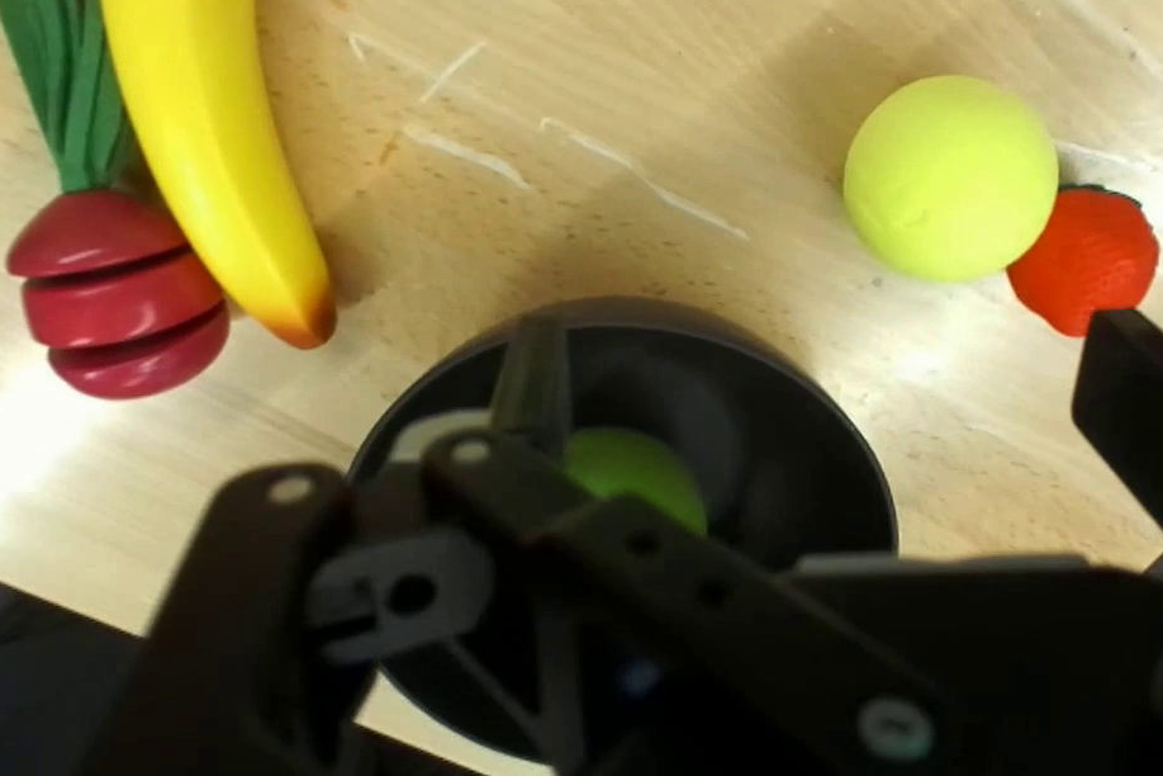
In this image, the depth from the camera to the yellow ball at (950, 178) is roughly 0.255 m.
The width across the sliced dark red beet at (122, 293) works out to 0.021 m.
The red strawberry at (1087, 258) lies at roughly 0.283 m from the camera.
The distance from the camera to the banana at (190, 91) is 0.252 m.
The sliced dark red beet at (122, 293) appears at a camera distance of 0.266 m.
